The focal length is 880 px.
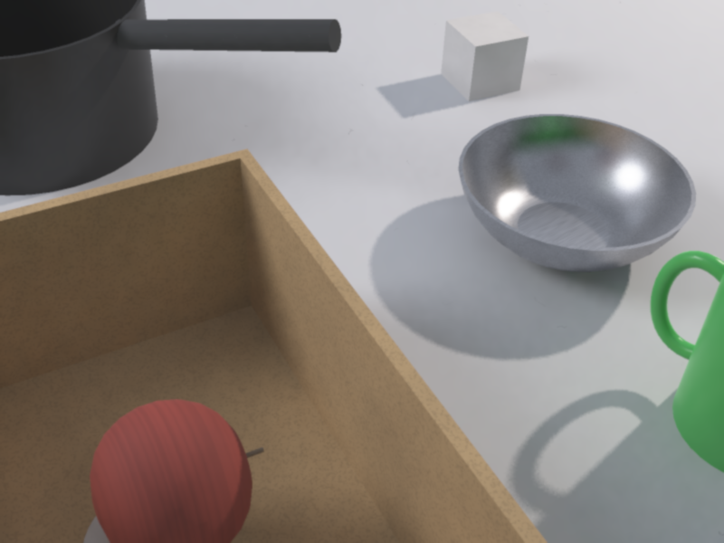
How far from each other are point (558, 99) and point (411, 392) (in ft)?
1.630

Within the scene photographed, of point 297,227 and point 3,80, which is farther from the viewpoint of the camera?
point 3,80

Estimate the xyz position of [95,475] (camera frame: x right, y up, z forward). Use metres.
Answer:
(-0.118, -0.090, 0.388)

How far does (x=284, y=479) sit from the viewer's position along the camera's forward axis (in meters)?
0.481

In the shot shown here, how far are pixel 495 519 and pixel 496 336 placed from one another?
0.240 meters

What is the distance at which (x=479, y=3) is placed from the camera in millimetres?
949

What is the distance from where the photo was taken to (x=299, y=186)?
689 mm

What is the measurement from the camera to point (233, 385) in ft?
1.739

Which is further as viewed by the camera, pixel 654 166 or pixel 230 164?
pixel 654 166

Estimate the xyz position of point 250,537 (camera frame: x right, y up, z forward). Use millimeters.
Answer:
(-58, -137, 454)

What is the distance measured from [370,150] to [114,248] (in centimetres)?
28.6

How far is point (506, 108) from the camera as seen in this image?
787 mm

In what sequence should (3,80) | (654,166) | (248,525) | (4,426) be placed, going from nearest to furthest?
(248,525), (4,426), (3,80), (654,166)

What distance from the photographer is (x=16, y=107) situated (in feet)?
2.037

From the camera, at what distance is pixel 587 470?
0.495 meters

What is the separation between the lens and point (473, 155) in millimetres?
651

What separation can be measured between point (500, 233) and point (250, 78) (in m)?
0.338

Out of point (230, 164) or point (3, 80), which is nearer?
point (230, 164)

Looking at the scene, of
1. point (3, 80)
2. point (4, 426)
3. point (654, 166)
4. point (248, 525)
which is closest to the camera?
point (248, 525)

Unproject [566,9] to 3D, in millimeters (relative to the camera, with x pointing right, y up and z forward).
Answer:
(219, 281, 944)

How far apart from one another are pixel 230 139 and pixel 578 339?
338 millimetres

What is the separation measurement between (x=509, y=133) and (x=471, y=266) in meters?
0.120

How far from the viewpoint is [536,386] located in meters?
0.540
